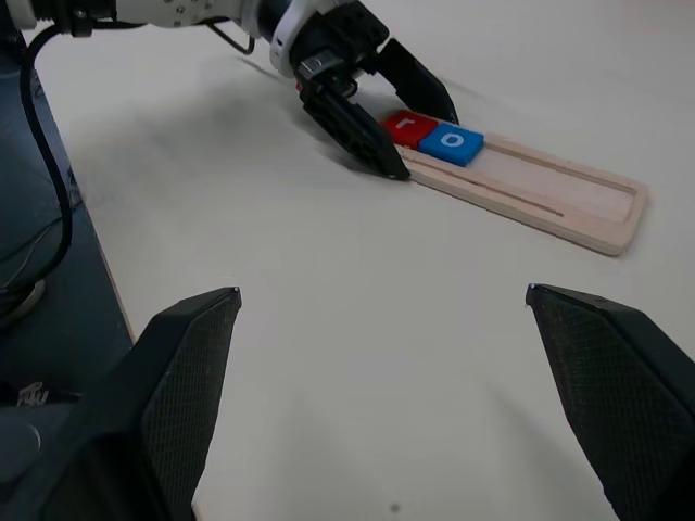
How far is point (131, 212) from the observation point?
0.288 meters

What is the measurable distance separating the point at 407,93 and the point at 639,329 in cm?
27.6

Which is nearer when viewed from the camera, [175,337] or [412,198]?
[175,337]

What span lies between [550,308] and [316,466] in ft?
0.385

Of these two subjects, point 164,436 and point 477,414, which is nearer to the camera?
point 164,436

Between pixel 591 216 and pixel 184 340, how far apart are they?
0.783 feet

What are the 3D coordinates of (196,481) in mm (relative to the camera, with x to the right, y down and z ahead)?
(-25, 39, 74)

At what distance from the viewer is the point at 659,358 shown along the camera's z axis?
0.212ft

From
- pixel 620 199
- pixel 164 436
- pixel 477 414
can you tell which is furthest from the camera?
pixel 620 199

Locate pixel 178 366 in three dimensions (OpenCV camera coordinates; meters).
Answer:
(-0.025, 0.016, 0.066)

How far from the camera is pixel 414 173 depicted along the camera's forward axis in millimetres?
275

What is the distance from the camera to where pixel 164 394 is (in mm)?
61

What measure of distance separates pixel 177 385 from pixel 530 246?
0.698ft

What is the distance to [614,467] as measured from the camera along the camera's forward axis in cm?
7.1

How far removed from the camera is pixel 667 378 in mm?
61

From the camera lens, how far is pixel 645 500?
6.4 centimetres

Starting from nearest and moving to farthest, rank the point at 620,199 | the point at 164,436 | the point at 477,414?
the point at 164,436
the point at 477,414
the point at 620,199

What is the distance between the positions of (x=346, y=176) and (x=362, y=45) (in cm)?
8.5

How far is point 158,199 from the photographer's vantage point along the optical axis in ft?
0.967

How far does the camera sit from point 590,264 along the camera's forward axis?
0.724 ft

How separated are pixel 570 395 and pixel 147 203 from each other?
28.1 centimetres

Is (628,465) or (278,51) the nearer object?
(628,465)

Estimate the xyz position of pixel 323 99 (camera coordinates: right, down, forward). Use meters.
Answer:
(-0.011, -0.101, 0.268)
